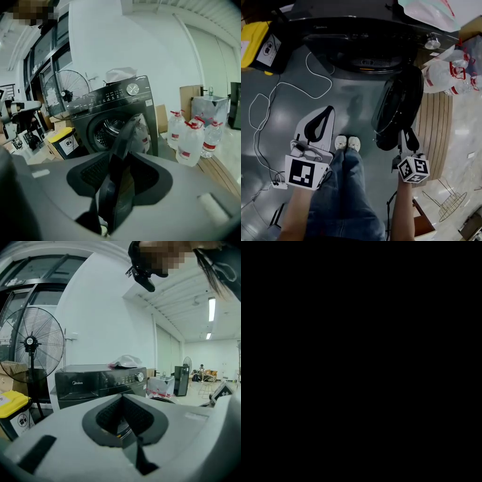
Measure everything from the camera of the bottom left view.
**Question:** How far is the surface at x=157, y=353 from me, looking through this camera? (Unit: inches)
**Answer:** 89.0in

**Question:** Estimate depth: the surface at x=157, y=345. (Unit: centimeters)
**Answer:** 191.0cm

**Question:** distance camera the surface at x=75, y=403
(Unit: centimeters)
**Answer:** 27.3cm

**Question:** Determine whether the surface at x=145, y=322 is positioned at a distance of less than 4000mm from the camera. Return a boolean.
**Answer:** true

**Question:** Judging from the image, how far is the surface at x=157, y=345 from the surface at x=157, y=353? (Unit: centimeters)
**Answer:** 45.6cm

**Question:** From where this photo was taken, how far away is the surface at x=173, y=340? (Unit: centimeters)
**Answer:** 328.9cm

